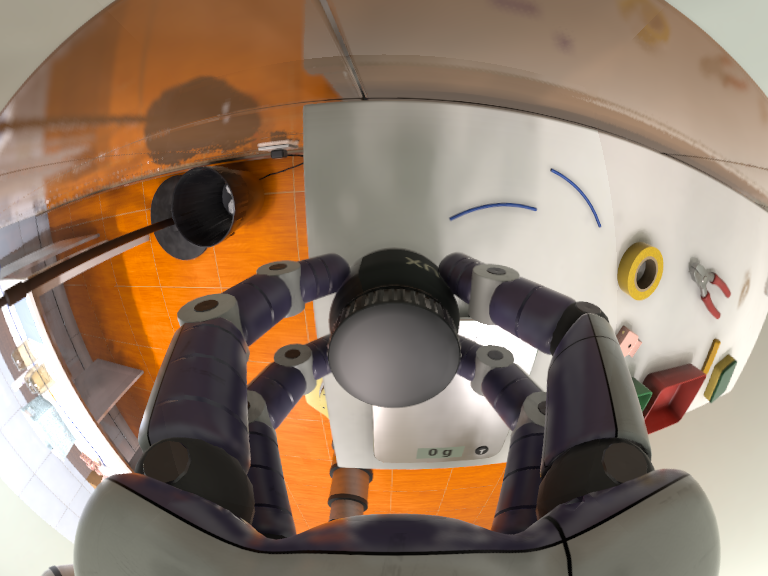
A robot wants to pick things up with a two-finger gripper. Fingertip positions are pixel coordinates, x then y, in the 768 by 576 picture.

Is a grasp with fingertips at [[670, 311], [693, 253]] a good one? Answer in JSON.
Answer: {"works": false, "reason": "slips"}

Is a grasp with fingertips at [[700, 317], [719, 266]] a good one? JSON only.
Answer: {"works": true}

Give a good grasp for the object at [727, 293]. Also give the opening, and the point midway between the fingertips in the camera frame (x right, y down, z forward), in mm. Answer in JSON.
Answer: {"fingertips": [[697, 307], [716, 267]], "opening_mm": 70, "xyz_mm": [476, 0, 249]}

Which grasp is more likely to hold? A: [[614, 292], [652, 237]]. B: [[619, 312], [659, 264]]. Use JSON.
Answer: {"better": "A", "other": "slips"}

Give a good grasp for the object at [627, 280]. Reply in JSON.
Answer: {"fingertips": [[622, 302], [651, 235]]}

